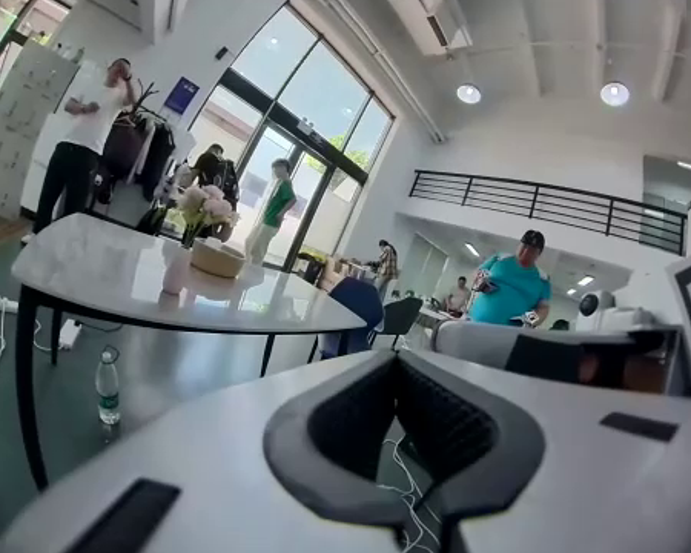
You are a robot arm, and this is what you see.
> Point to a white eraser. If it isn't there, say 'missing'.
missing
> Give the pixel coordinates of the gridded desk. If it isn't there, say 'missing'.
missing
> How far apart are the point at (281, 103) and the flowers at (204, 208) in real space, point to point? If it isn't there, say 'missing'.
4.12 m.
